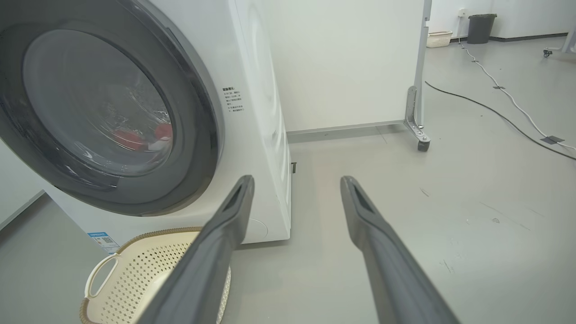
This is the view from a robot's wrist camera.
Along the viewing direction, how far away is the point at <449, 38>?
243.8 cm or so.
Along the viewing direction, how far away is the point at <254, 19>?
46.1 cm or so.
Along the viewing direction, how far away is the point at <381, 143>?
98.6 cm or so.
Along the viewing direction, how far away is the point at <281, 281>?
53.2 cm or so.
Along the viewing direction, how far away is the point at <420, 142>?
87.5 cm or so.
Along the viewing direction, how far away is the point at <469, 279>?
47.4 cm or so.
